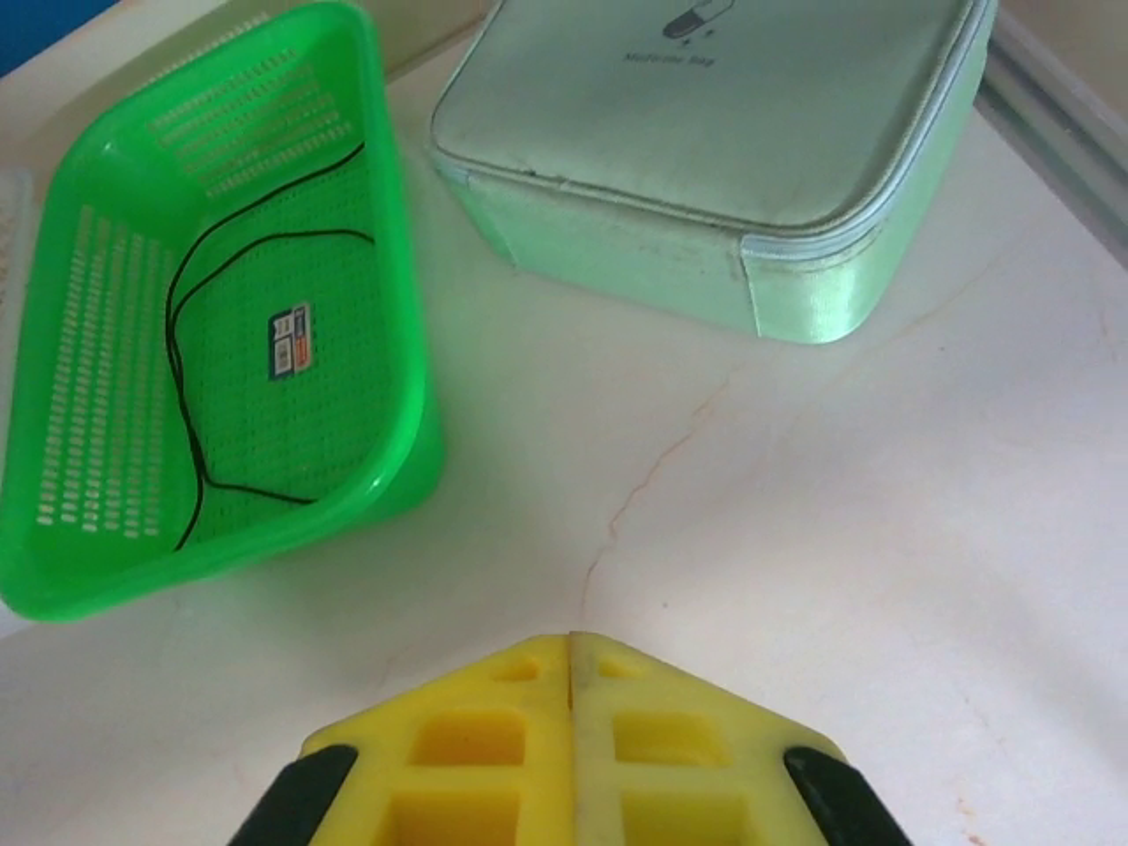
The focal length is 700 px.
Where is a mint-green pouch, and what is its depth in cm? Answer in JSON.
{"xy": [730, 163], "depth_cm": 30.8}
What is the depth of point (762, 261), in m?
0.298
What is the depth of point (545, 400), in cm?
40.0
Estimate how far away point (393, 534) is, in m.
0.401
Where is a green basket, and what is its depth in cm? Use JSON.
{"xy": [237, 180], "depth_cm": 54.3}
